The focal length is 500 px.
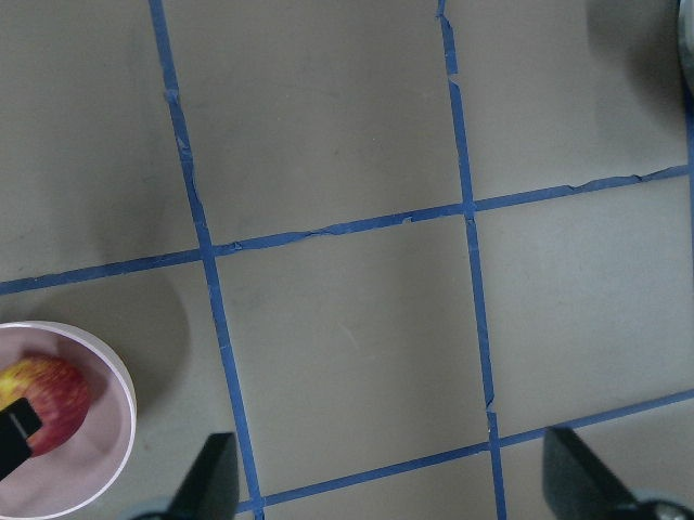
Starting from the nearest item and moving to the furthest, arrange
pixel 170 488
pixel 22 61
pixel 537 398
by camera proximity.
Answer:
pixel 22 61 < pixel 170 488 < pixel 537 398

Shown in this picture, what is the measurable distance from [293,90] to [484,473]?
1.336ft

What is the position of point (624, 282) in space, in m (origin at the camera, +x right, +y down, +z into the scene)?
(0.268, 0.025, 0.496)

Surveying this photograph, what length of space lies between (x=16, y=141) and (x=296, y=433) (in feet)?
1.101

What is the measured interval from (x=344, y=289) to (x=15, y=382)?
0.851ft

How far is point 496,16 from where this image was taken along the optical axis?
437 millimetres

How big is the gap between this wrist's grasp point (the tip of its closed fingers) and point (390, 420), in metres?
0.329

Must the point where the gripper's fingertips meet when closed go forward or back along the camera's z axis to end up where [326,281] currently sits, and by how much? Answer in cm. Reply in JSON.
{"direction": "forward", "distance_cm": 28.4}

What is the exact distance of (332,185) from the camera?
433 millimetres

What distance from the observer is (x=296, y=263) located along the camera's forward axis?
43.7 centimetres

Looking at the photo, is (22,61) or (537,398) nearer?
(22,61)

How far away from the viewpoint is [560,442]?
0.443ft

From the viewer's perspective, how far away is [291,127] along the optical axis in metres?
0.420

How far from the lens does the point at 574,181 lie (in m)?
0.472

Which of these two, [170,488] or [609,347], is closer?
[170,488]

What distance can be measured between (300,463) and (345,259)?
0.195 meters

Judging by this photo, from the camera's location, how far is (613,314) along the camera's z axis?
0.499 meters

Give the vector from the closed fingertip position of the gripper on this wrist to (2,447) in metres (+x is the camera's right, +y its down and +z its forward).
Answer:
(-0.217, 0.052, 0.132)

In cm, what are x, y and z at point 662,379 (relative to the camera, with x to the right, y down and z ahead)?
(32.2, 12.9, 52.1)

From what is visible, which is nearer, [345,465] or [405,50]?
[405,50]

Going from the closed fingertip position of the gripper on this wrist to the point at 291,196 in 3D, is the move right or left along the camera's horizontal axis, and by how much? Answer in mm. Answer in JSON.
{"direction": "left", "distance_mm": 64}

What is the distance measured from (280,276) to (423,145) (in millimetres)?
171

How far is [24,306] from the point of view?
0.405 m

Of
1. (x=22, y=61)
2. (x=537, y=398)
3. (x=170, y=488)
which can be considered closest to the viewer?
(x=22, y=61)

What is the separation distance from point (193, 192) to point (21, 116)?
139 millimetres

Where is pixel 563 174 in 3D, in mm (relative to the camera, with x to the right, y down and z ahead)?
(196, -77, 469)

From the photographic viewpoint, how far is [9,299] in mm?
403
